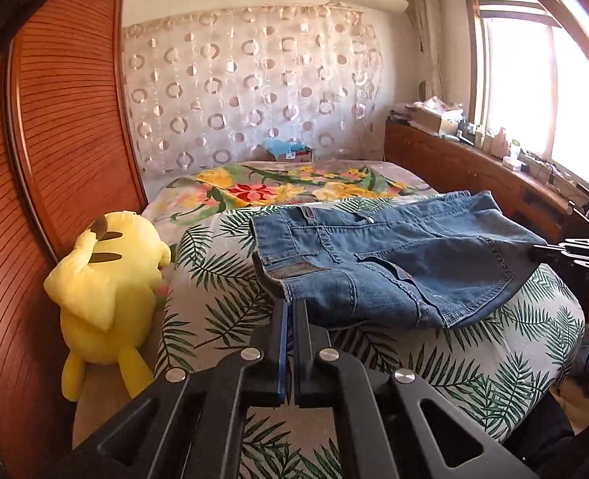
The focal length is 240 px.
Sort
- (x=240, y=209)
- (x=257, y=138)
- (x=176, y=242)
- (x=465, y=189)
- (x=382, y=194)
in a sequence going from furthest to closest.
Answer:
(x=257, y=138)
(x=465, y=189)
(x=382, y=194)
(x=176, y=242)
(x=240, y=209)

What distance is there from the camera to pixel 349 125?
193.5cm

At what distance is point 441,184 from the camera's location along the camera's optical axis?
1545mm

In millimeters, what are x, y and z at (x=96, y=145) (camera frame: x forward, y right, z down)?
(614, -713, -348)

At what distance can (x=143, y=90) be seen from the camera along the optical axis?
1.391 meters

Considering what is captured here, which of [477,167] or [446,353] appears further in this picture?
[477,167]

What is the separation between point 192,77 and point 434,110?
1.909 meters

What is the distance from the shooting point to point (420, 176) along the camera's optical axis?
69.33 inches

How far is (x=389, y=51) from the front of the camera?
160.7 cm

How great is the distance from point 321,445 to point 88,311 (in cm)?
39.1

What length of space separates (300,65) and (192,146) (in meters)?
1.102

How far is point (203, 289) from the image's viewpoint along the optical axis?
0.276m

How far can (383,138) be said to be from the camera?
6.784 feet

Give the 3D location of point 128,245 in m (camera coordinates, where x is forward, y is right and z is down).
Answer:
(0.450, -0.368, 0.011)

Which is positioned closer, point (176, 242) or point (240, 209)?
point (240, 209)

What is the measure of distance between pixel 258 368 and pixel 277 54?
2086mm

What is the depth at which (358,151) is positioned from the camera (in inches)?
81.96

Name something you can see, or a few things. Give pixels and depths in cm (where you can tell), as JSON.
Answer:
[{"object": "flowered blanket", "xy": [281, 187], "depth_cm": 114.7}, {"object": "yellow plush toy", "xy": [108, 282], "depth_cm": 34.2}, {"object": "wooden headboard panel", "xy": [61, 141]}]
